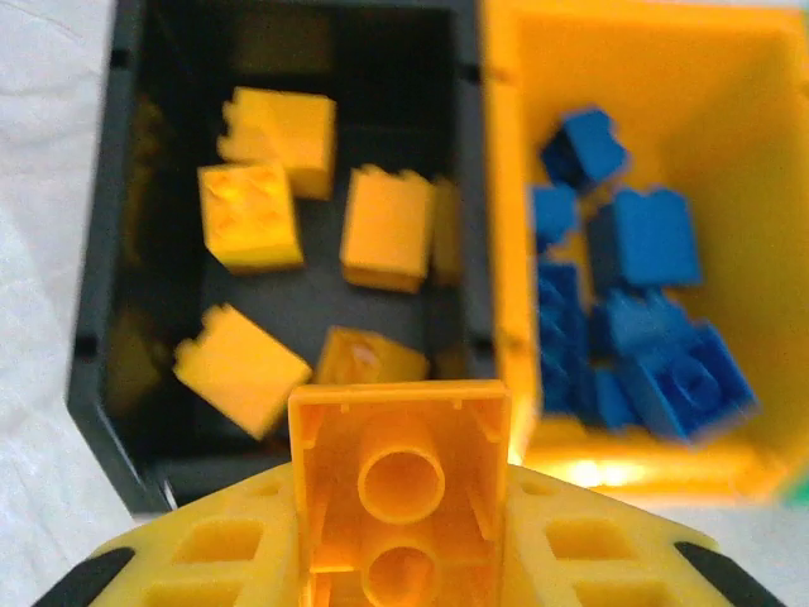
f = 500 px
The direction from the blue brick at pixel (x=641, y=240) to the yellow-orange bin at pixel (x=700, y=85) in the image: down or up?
Up
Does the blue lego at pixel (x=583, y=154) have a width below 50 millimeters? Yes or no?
Yes
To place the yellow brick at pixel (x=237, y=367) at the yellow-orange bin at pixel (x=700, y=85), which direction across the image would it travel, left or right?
Right
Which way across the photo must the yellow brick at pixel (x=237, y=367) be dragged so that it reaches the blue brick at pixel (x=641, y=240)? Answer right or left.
Right
